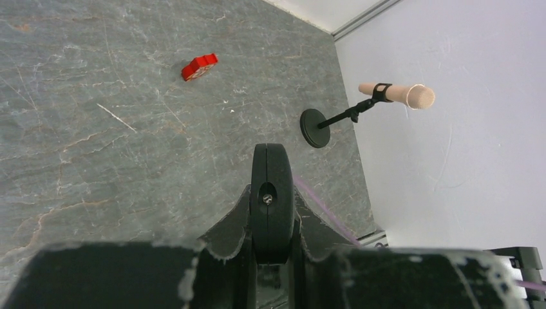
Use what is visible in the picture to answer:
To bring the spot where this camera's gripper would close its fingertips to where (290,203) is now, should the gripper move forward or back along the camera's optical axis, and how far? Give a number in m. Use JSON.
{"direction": "back", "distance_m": 0.057}

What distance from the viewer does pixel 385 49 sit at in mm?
917

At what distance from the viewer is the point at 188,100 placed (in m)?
0.540

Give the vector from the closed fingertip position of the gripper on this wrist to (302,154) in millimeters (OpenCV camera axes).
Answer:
(70, -19, 586)

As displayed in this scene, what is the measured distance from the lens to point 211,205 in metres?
0.520

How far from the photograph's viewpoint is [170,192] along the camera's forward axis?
47.3 cm

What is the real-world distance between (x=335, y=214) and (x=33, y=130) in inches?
26.14

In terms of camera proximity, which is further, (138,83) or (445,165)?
(445,165)

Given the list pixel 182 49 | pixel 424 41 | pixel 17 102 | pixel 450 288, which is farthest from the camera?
pixel 424 41

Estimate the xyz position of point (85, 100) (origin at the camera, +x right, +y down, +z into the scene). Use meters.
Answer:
(-0.292, -0.082, 0.418)

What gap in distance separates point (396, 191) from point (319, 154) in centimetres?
30.5

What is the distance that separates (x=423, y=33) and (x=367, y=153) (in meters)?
0.408

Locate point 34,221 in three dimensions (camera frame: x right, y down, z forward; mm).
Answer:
(-308, 85, 348)

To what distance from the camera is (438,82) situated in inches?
31.60

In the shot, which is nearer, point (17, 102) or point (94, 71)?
point (17, 102)

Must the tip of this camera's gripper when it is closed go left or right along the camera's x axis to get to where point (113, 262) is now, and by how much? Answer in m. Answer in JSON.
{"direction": "left", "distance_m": 0.018}

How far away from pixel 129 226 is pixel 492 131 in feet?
2.804

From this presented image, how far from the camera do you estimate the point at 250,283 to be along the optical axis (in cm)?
9.2

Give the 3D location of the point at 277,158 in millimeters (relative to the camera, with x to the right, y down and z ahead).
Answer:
(0, 1, 94)

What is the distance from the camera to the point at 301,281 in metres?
0.074

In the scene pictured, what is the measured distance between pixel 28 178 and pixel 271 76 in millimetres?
537

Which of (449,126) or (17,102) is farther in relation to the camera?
(449,126)

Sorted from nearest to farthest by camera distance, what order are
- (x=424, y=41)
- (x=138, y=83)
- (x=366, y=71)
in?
1. (x=138, y=83)
2. (x=424, y=41)
3. (x=366, y=71)

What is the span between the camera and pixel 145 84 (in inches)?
19.26

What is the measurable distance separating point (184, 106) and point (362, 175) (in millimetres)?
623

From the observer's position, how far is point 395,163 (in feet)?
2.918

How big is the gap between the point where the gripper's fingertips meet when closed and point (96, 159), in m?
0.374
